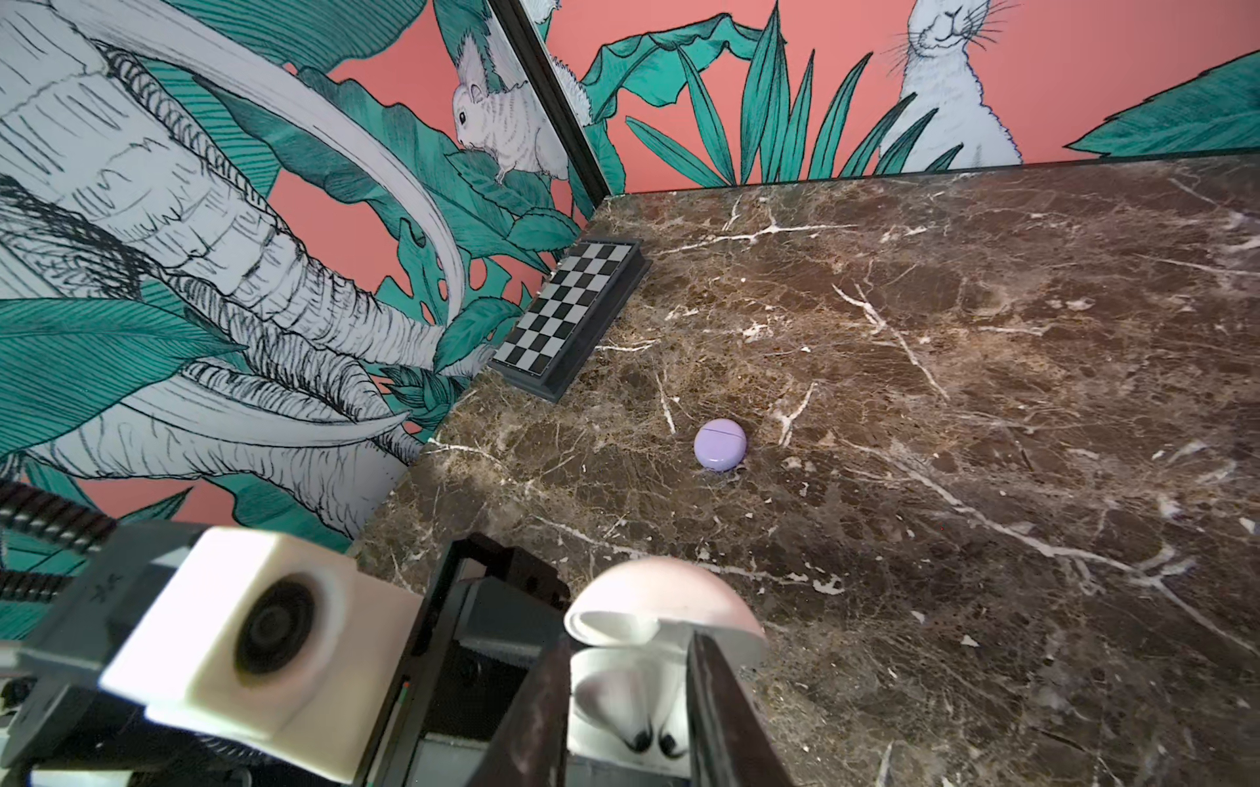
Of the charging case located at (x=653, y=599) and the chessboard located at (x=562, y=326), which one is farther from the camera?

The chessboard.

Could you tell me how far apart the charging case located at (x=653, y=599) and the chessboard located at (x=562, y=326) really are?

Approximately 525 mm.

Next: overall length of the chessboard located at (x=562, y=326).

Approximately 249 mm.

